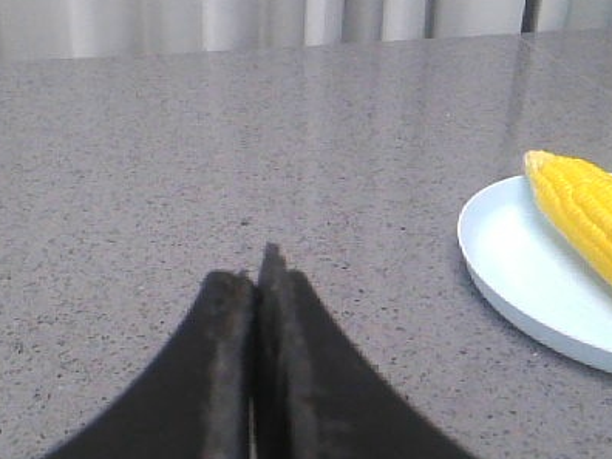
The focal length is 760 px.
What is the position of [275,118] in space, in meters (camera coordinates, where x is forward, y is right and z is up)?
(0.609, -0.024, 0.090)

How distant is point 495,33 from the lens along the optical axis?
827 millimetres

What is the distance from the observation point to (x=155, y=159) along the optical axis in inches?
21.20

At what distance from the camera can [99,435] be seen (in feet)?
0.240

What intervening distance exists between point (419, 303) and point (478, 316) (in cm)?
3.0

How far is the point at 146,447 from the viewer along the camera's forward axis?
0.071 m

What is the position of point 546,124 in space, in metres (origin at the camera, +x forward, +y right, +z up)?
(0.615, 0.192, 0.085)

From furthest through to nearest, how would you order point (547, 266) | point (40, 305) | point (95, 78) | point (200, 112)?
1. point (95, 78)
2. point (200, 112)
3. point (547, 266)
4. point (40, 305)

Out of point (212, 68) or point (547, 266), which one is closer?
point (547, 266)

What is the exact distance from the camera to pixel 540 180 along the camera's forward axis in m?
0.458

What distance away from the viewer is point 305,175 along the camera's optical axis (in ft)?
1.727

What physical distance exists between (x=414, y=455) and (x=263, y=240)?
0.380m

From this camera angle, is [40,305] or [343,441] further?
[40,305]

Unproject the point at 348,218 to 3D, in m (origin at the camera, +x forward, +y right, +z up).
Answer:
(0.478, 0.026, 0.007)

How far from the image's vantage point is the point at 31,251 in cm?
43.6

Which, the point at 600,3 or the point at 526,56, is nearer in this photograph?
the point at 526,56

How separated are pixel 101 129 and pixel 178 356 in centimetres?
52.0

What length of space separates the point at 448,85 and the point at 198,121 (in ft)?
0.772

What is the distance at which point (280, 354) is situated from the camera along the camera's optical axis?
0.097 m

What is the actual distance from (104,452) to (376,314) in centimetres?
33.3

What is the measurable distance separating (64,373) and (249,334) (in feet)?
0.899

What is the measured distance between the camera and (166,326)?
0.387 meters

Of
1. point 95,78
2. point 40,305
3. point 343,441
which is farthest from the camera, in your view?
point 95,78
